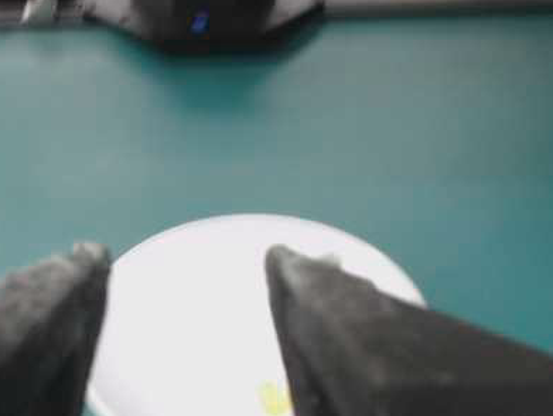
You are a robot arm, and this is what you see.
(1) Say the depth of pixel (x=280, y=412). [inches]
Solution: 17.2
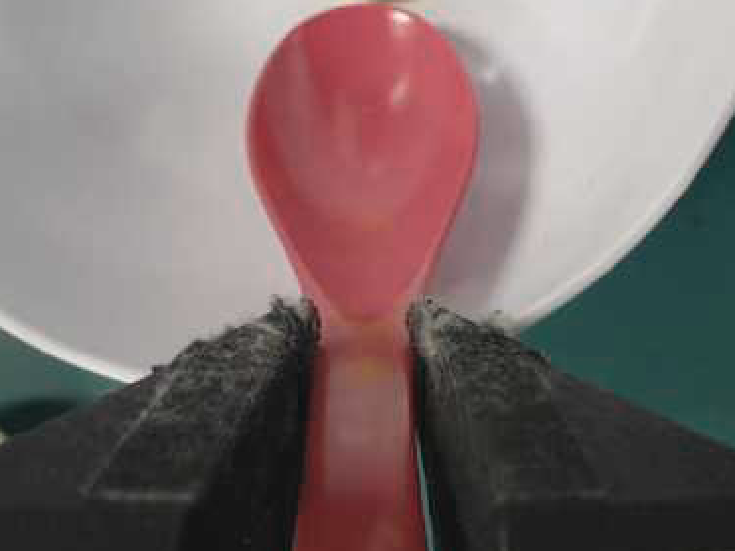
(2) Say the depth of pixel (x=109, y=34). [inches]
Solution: 10.0
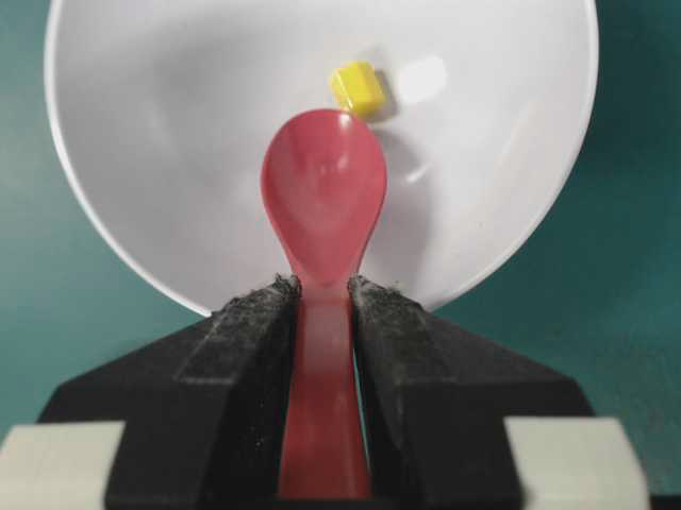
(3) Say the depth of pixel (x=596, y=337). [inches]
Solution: 9.8
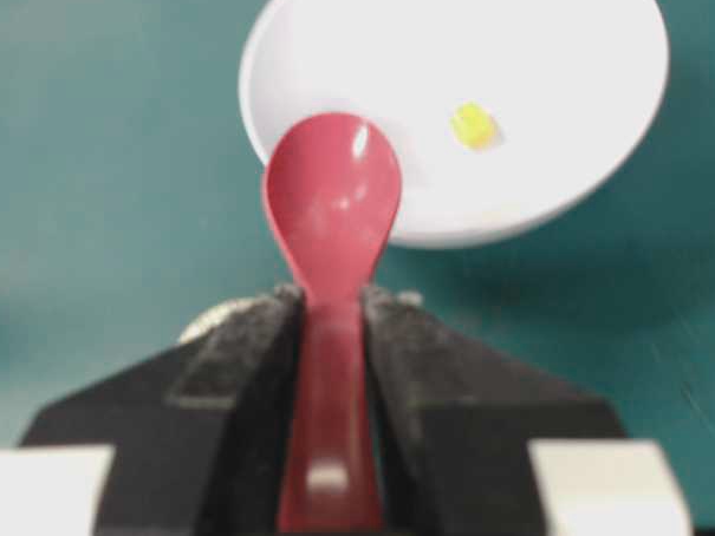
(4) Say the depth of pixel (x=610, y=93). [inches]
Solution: 11.8
